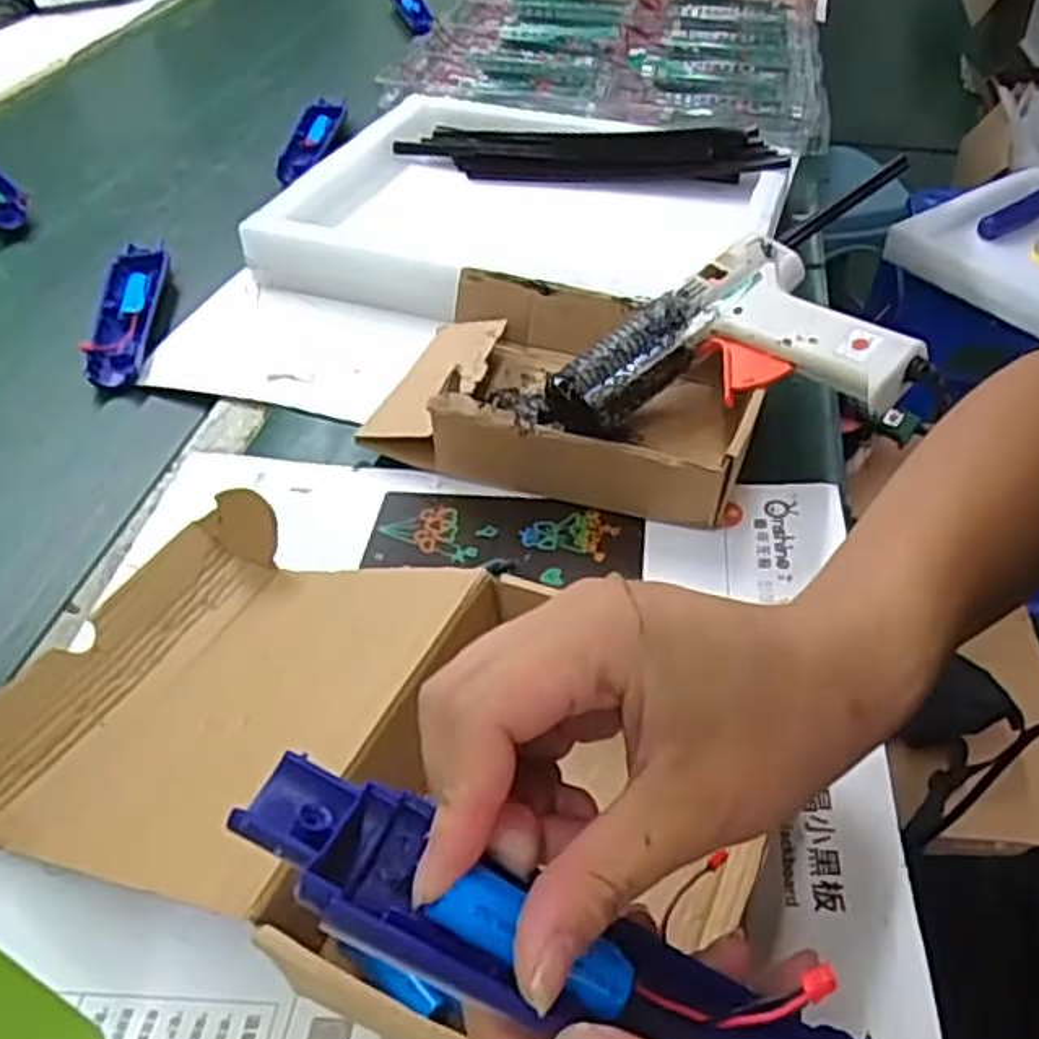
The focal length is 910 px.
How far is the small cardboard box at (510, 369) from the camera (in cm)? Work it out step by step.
Edges: (411, 366), (753, 438)
Actual size ≈ 21.1 cm
Apparent size = √((753 − 411)² + (438 − 366)²) = 349 px
Depth = focal length × actual size ÷ apparent size = 910 × 21.1 ÷ 349 = 55.0 cm
